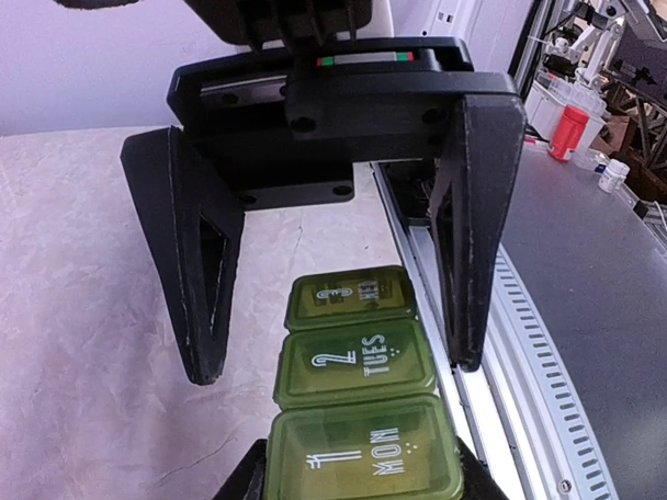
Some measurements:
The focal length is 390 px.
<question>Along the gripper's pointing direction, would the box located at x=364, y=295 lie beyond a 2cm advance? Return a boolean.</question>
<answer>True</answer>
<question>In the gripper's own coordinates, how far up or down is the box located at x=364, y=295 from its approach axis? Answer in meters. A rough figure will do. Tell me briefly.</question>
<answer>It's 0.03m up in the gripper's frame.</answer>
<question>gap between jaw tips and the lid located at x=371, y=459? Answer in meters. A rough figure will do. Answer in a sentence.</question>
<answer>Distance from the claw tips to the lid located at x=371, y=459 is estimated at 0.03m.</answer>
